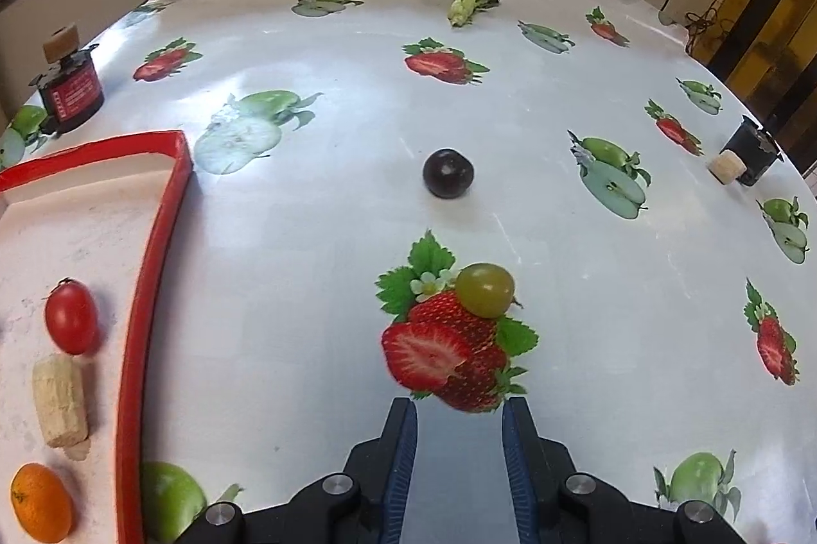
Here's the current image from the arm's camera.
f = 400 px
the dark plum width across:
2.8 centimeters
distance from camera to the dark plum:
20.9 centimeters
